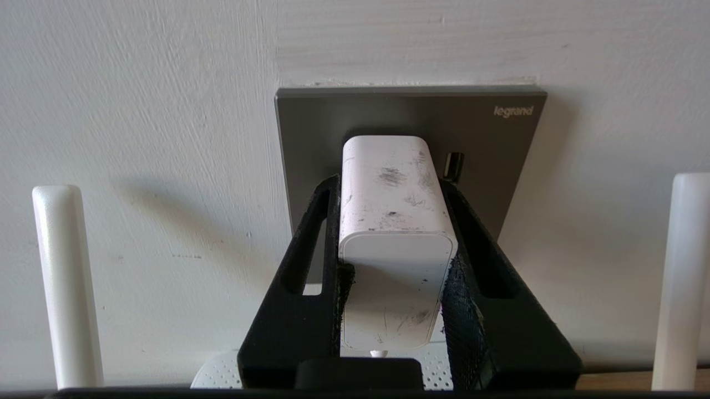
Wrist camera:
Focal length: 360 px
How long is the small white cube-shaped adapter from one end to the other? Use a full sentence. The physical length of the small white cube-shaped adapter comes to roughly 2.7in.
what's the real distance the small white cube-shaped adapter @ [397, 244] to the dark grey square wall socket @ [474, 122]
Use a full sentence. The real-world distance between the small white cube-shaped adapter @ [397, 244] and the dark grey square wall socket @ [474, 122] is approximately 2.1in.
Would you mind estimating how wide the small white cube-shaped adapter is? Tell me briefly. The width of the small white cube-shaped adapter is 1.1in.
